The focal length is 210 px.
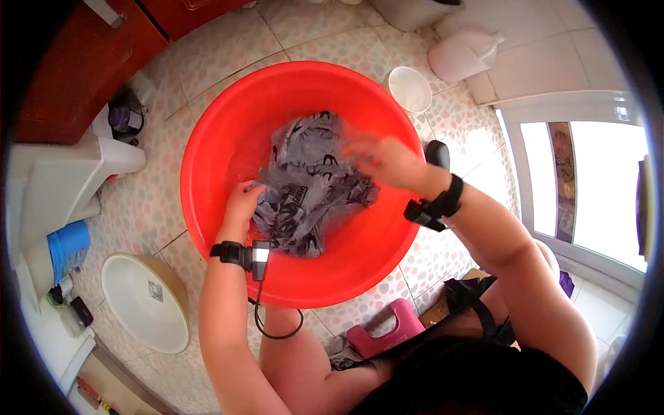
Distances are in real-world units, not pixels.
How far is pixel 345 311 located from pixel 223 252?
1.518 feet

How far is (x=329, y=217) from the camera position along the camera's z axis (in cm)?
50.0

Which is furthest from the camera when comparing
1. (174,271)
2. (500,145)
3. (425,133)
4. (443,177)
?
(500,145)

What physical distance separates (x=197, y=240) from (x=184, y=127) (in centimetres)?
32.3

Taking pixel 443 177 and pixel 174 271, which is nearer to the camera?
pixel 443 177

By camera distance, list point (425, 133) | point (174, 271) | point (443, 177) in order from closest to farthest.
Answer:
point (443, 177) < point (174, 271) < point (425, 133)

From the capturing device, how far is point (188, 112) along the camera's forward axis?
0.430 m

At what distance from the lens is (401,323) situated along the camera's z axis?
55.4 centimetres

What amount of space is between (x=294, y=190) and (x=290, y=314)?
0.887 ft

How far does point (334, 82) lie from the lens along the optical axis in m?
0.352

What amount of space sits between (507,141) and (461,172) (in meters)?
0.397

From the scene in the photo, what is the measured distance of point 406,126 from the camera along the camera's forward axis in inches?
15.19

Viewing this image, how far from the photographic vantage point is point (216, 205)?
0.390 m

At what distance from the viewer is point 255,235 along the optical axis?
18.35 inches

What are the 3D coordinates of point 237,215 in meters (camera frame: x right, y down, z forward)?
(-0.157, 0.013, 0.340)

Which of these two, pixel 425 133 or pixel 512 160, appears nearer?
pixel 425 133

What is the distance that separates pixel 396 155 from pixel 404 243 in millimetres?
220

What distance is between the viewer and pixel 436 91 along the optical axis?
0.574 m

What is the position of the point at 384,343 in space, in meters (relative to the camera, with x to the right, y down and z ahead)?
(0.168, 0.411, 0.532)

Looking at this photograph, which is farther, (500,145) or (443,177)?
(500,145)

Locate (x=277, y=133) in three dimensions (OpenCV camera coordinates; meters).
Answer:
(-0.119, -0.172, 0.455)

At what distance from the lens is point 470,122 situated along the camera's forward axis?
0.621 meters

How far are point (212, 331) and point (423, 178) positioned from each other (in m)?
0.355
